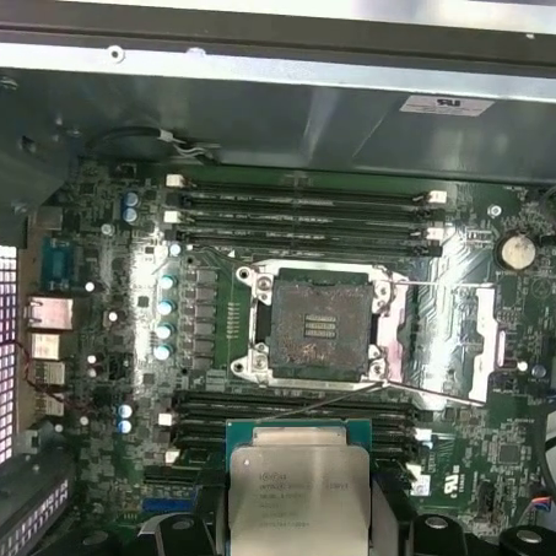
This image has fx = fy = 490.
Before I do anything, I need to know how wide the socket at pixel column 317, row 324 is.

88 millimetres

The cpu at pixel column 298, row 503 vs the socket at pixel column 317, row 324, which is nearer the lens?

The cpu

